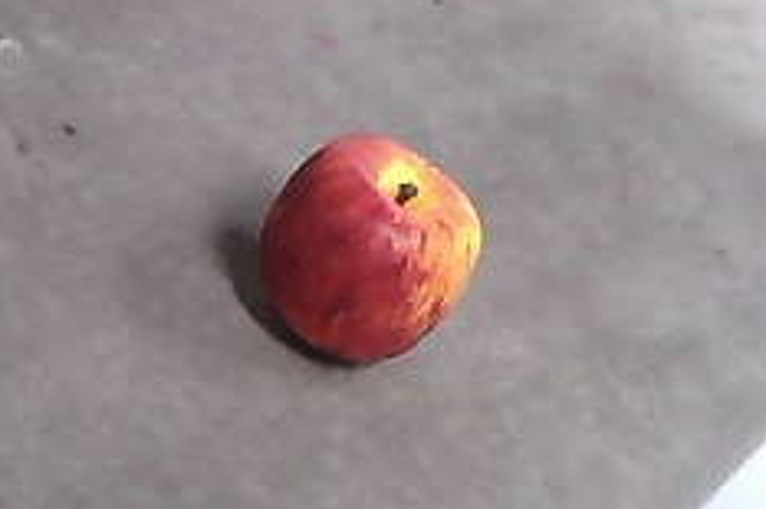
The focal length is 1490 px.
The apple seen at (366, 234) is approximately 6.9 cm in width.
